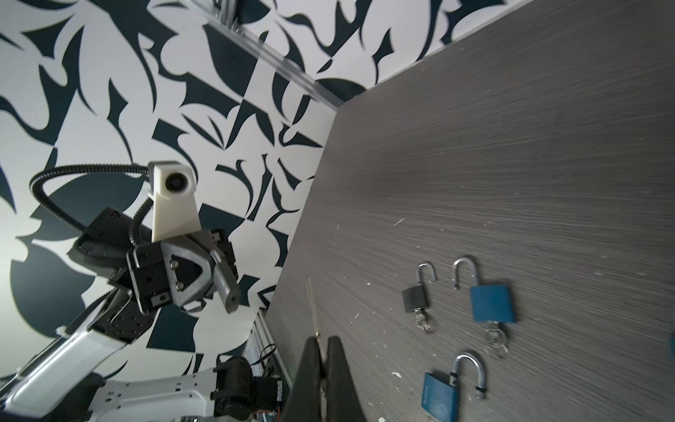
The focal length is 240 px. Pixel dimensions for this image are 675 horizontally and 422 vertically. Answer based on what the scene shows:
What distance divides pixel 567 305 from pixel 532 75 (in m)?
0.27

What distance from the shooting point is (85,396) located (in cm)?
39.2

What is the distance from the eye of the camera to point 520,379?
0.22m

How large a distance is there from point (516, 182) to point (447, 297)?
0.15m

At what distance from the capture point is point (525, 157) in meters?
0.28

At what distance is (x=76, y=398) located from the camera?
383 millimetres

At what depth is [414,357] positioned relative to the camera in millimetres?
311

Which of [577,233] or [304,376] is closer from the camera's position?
[304,376]

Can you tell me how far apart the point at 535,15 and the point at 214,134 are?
73.7cm

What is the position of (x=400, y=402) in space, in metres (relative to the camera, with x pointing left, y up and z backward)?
(-0.103, -0.230, -0.307)

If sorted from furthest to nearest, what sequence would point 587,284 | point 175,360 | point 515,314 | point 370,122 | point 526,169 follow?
point 175,360, point 370,122, point 526,169, point 515,314, point 587,284

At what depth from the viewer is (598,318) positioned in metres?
0.19

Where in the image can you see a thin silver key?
(311,299)

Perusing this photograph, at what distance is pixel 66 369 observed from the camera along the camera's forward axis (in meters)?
0.34

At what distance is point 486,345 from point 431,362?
0.228 feet

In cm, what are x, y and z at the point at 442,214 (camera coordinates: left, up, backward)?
(-17.7, -0.2, -34.5)

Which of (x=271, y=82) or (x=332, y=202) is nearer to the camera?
(x=332, y=202)

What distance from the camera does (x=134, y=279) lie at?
0.759 ft
